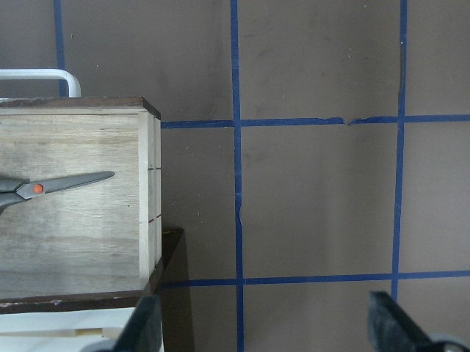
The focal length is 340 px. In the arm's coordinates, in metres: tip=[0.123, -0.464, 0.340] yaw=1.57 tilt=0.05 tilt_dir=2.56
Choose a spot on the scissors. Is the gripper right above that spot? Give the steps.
Scissors: pixel (15, 190)
Going straight down, the gripper lands at: (240, 202)
Offset right in the image: about -0.248 m
Offset up in the image: about 0.037 m
Image right, in the arm's axes = (cos(yaw), sin(yaw)) = (cos(1.57), sin(1.57)) = (0.001, 1.000)
Image up, in the arm's axes = (-sin(yaw), cos(yaw)) = (-1.000, 0.001)
Move = offset right * image right + offset up * image up = -0.248 * (0.001, 1.000) + 0.037 * (-1.000, 0.001) = (-0.037, -0.248) m
Goal = tip + move = (0.123, -0.464) + (-0.037, -0.248) = (0.086, -0.712) m
Distance to move = sqrt((-0.037)^2 + (-0.248)^2) = 0.251 m
Lined up (within 0.02 m)? 0.251 >= 0.02, so no
